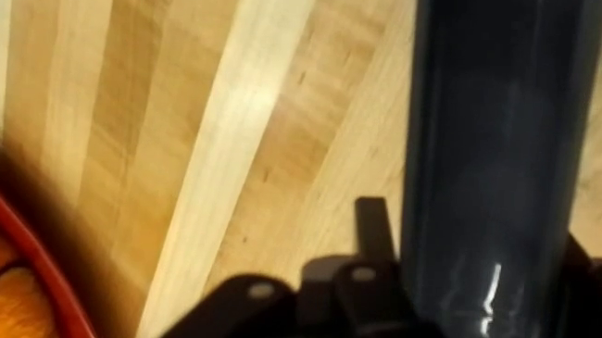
* **pixel 144,57 depth estimate:** 27.7 cm
* **pixel 269,148 depth estimate:** 26.1 cm
* **pixel 316,159 depth estimate:** 25.1 cm
* **pixel 223,310 depth estimate:** 11.2 cm
* **pixel 473,97 depth estimate:** 14.1 cm
